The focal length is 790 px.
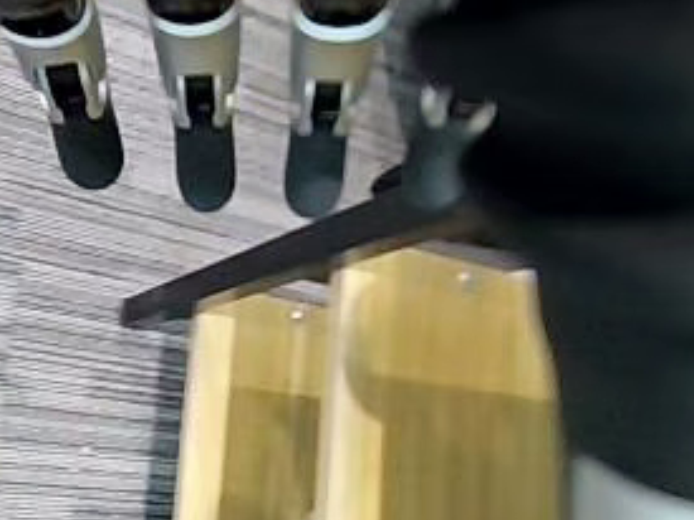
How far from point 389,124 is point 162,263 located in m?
0.307

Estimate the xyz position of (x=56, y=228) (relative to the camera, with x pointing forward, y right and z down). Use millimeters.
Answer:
(643, -241, -25)

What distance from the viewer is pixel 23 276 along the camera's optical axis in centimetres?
62.2

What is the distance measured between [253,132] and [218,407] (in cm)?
29.4

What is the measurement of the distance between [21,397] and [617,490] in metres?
0.616

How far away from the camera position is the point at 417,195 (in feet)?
0.499

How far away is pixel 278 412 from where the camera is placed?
0.606 meters

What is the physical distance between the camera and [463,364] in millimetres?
471

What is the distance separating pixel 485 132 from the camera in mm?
73

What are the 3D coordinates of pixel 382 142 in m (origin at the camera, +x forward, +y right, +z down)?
(0.848, 0.037, -0.122)

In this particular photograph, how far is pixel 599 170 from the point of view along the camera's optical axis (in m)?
0.058

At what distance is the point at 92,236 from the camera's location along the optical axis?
25.92 inches

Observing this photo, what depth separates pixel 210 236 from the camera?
2.366 ft

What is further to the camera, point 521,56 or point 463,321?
point 463,321

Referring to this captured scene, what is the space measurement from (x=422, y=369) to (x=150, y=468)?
0.313 metres

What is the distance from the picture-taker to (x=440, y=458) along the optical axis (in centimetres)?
45.2

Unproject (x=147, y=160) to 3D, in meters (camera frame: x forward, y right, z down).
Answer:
(0.699, -0.178, -0.087)

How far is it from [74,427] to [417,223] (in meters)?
0.398

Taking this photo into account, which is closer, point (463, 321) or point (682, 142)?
point (682, 142)

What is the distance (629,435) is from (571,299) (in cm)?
1.2
